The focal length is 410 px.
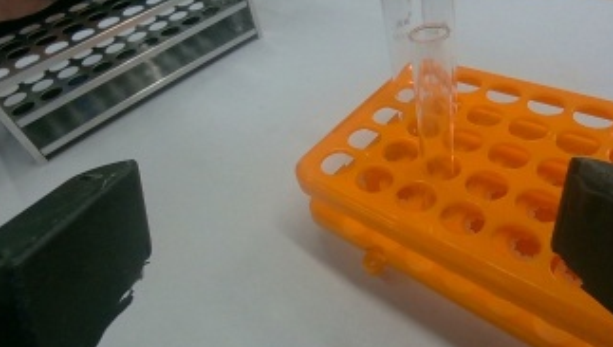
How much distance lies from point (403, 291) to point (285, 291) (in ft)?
0.201

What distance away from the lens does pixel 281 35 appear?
434mm

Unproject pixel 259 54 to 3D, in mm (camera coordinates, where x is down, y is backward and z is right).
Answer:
(-119, -414, -47)

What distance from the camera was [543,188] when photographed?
0.563ft

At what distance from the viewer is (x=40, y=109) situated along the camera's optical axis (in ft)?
1.089

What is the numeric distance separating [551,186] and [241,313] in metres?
0.159

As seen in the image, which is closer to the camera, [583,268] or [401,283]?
[583,268]

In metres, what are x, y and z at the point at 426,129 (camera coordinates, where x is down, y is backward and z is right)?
(-0.019, -0.180, 0.053)

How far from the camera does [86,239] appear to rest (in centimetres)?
6.9

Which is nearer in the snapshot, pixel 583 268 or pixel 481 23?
pixel 583 268

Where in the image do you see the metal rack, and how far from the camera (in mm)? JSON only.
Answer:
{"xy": [111, 54], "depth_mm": 369}

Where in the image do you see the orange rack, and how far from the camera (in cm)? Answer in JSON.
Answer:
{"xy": [509, 198], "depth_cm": 17.2}

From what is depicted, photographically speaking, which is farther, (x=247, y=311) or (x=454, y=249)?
(x=247, y=311)

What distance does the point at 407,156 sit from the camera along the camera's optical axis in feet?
0.691

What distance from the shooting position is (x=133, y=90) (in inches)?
14.87

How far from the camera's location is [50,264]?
0.201ft

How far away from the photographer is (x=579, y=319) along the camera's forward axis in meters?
0.135

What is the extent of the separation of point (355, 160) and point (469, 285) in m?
0.079
